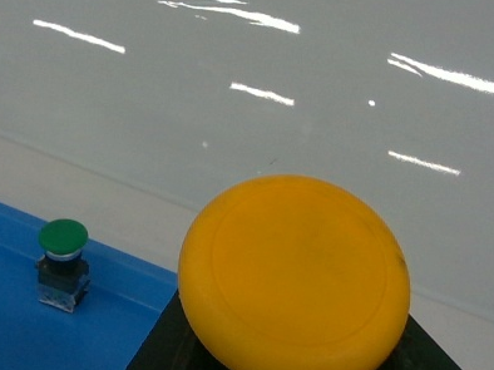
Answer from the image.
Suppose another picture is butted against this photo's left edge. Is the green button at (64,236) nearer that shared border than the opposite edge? Yes
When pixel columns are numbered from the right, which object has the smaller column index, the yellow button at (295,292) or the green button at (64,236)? The yellow button
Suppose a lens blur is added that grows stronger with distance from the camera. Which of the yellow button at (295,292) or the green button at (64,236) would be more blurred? The green button
